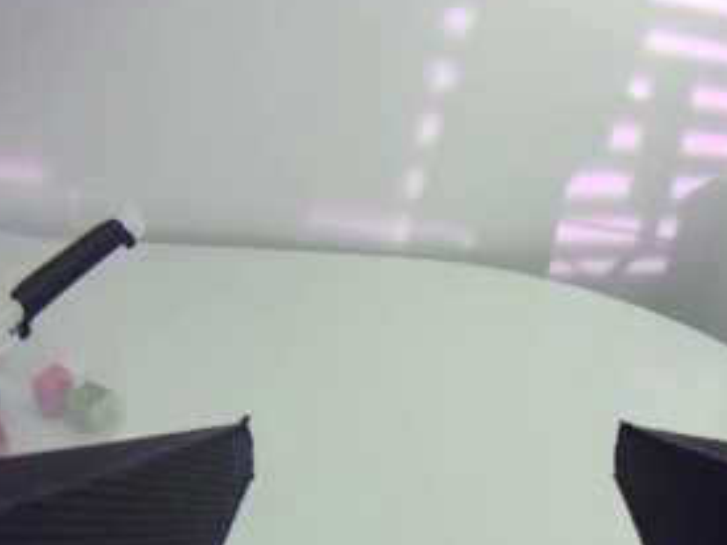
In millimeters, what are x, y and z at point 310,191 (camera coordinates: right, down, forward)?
(-67, -100, 746)

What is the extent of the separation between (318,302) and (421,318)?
4.44 inches

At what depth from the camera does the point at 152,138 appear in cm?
70.3

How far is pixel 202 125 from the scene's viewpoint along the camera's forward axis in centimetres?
69.9

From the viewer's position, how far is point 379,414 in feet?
1.637

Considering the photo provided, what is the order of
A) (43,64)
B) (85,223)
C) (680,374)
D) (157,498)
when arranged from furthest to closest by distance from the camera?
(43,64)
(680,374)
(85,223)
(157,498)

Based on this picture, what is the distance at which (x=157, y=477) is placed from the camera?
0.070m

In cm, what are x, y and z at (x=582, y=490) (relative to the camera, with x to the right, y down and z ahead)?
(16.9, 17.2, 42.7)

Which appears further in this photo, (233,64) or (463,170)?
(463,170)

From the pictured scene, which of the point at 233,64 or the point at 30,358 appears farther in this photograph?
the point at 233,64

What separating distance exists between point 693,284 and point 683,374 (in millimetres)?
319

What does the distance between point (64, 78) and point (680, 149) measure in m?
0.815

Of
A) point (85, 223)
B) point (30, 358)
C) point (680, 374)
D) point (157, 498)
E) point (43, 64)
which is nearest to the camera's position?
point (157, 498)

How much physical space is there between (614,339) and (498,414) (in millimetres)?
211

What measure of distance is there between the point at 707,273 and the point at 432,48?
0.547 metres

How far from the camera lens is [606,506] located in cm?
41.2

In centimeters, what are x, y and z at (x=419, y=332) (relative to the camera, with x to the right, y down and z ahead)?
(5.7, 6.1, 61.8)

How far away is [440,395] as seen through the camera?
1.732ft

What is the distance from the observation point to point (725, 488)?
63 mm

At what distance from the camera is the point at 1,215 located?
42.7 cm

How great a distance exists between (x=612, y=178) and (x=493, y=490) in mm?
497

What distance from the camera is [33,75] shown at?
653 mm

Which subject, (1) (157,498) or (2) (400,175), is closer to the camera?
(1) (157,498)
